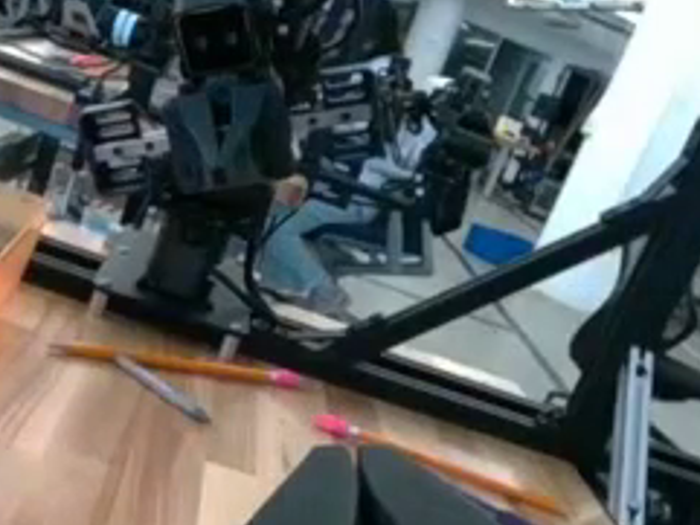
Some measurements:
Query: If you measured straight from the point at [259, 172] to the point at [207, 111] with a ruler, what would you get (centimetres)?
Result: Roughly 4.8 cm in a straight line.
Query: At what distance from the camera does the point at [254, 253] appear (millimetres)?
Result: Roughly 761 mm from the viewpoint.
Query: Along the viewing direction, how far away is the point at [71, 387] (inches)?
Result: It's about 22.7 in away.
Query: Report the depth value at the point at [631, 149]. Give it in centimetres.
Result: Approximately 479.6 cm.
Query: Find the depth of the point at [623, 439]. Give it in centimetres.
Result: Somewhere near 75.2 cm.
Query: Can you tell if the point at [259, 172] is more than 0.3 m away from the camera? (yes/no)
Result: yes
